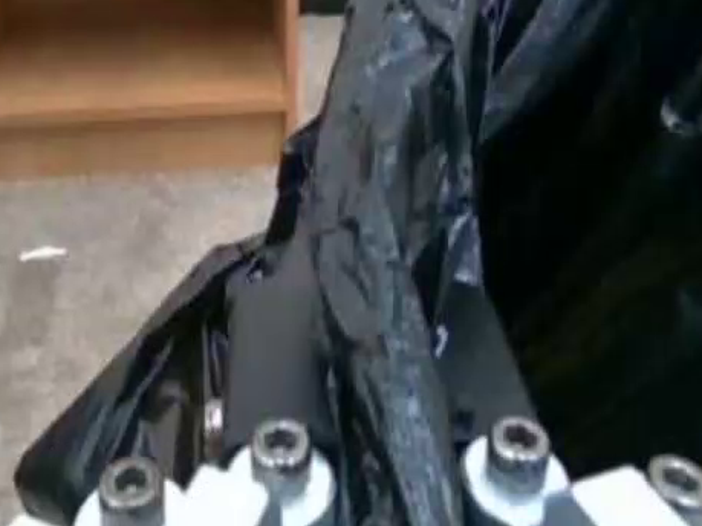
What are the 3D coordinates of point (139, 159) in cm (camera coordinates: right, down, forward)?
(-25.4, -9.3, 87.5)

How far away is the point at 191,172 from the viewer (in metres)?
0.889

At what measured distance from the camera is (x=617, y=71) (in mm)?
172

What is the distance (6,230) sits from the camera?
0.783 meters

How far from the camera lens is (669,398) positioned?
0.740 ft

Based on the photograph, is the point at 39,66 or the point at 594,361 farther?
the point at 39,66

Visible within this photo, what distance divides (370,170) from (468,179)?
0.019m

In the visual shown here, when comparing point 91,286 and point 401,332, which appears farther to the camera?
point 91,286

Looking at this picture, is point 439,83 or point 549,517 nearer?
point 549,517

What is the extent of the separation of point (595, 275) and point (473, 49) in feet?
0.341

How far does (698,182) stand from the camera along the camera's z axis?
0.201 meters

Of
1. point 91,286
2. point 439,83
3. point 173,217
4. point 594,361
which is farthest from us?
point 173,217

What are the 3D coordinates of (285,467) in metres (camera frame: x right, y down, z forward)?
(-0.008, 0.019, 0.090)

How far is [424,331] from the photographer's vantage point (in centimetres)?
10.0

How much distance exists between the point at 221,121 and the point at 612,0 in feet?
2.522

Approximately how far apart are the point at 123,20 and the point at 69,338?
1.522 feet

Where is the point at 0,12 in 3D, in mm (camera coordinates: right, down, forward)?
(-482, -259, 982)

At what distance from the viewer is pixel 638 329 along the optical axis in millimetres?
220

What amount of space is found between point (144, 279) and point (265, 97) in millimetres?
235

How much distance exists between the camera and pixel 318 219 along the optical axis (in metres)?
0.109

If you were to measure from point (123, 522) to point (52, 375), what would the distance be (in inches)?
23.94

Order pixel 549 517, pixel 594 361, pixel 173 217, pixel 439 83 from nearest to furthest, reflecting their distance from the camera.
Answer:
pixel 549 517, pixel 439 83, pixel 594 361, pixel 173 217

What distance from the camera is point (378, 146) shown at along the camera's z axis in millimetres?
109
